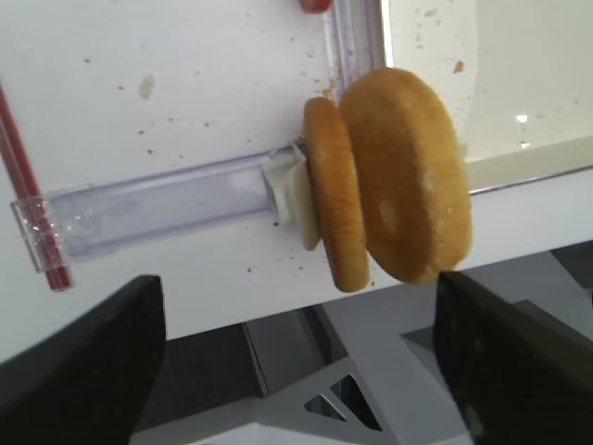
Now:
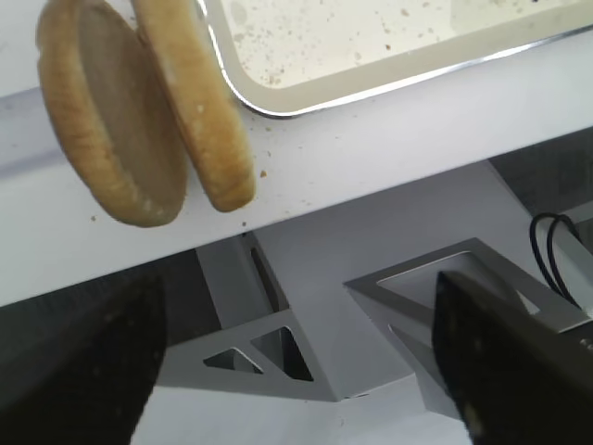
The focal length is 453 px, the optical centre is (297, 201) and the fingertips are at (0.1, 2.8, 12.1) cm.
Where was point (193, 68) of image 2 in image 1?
[450, 180]
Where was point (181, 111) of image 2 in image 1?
[429, 210]
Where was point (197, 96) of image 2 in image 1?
[449, 201]
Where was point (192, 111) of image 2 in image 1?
[441, 211]
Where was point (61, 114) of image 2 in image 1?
[337, 206]
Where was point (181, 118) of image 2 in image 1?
[428, 215]
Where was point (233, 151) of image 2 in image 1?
[462, 243]
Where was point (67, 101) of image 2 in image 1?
[343, 196]
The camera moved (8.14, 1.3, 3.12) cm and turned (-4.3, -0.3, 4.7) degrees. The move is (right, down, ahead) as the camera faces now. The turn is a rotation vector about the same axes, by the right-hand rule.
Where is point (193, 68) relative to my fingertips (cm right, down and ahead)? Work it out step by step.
In image 1: (450, 180)
Lens distortion: small
Corrected for the turn = (450, 180) rotated by (4.3, 0.3, -4.7) degrees = (450, 133)
Disparity in x = 450 − 193 = 257 px
Pixels from centre = 450 − 297 = 153 px
Depth = (focal length × move right − pixels from centre × move ahead) / disparity = (453 × 8.14 − 153 × 3.12) / 257 = (3687.42 − 477.36) / 257 = 3210.06 / 257 = 12.5 cm
Right of the camera = (x − centre x) × depth / focal length = (193 − 297) × 12.5 / 453 = -2.9 cm
Down from the camera = (y − centre y) × depth / focal length = (68 − 201) × 12.5 / 453 = -3.7 cm
From the fingertips = (right, down, depth) − fingertips = (-2.9, -3.7, 12.5) − (0.1, 2.8, 12.1) = (-3.0, -6.5, 0.4) cm
Between the fingers? no
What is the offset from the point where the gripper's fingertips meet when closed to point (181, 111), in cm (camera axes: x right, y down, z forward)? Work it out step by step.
In image 1: (429, 210)
Lens distortion: small
Corrected for the turn = (429, 210) rotated by (4.3, 0.3, -4.7) degrees = (431, 165)
Disparity in x = 431 − 181 = 250 px
Pixels from centre = 431 − 297 = 134 px
Depth = (focal length × move right − pixels from centre × move ahead) / disparity = (453 × 8.14 − 134 × 3.12) / 250 = (3687.42 − 418.08) / 250 = 3269.34 / 250 = 13.1 cm
Right of the camera = (x − centre x) × depth / focal length = (181 − 297) × 13.1 / 453 = -3.4 cm
Down from the camera = (y − centre y) × depth / focal length = (111 − 201) × 13.1 / 453 = -2.6 cm
From the fingertips = (right, down, depth) − fingertips = (-3.4, -2.6, 13.1) − (0.1, 2.8, 12.1) = (-3.5, -5.4, 1.0) cm
Between the fingers? no
